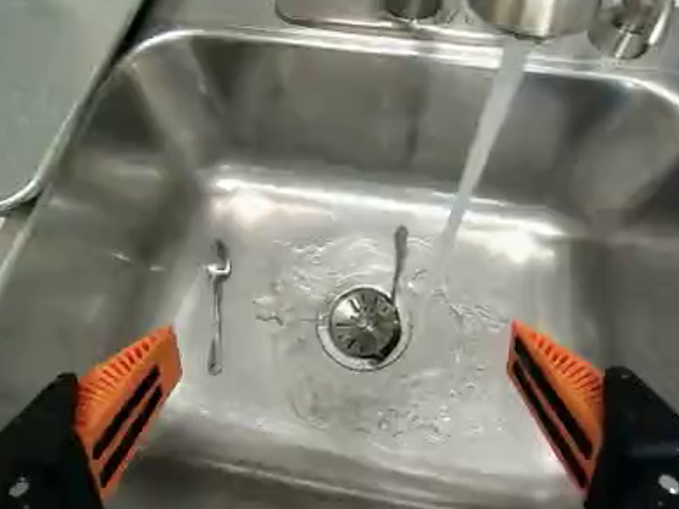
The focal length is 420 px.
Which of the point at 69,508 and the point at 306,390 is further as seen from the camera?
the point at 306,390

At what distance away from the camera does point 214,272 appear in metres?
0.515

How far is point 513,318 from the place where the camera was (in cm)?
49.8

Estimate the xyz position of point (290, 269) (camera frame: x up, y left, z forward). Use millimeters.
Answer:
(-18, 61, 526)

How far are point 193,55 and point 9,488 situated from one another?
406 millimetres

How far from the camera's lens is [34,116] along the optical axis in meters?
0.354

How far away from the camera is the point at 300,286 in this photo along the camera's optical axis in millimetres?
521

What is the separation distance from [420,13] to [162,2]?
256 millimetres

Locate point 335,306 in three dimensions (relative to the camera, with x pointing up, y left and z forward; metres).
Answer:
(-0.063, 0.004, 0.514)

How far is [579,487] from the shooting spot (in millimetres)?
131

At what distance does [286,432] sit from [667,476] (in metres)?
0.405

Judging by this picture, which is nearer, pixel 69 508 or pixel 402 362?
pixel 69 508

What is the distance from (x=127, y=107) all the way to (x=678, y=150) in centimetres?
50.6

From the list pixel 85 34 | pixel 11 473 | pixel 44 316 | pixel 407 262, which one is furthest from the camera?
pixel 407 262

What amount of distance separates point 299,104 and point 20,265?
29.4cm

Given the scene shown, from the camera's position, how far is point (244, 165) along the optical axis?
536 millimetres

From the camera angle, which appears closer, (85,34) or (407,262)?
(85,34)

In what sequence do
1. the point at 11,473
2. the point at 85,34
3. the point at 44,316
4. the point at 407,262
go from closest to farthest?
1. the point at 11,473
2. the point at 44,316
3. the point at 85,34
4. the point at 407,262

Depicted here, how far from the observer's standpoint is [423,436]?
0.457 metres

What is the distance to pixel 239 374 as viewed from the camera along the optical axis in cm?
48.8

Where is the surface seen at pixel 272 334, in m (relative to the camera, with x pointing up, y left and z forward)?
(-0.095, 0.079, 0.504)

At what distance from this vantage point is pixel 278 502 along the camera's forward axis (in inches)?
16.10

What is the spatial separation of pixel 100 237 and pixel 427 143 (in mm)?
350
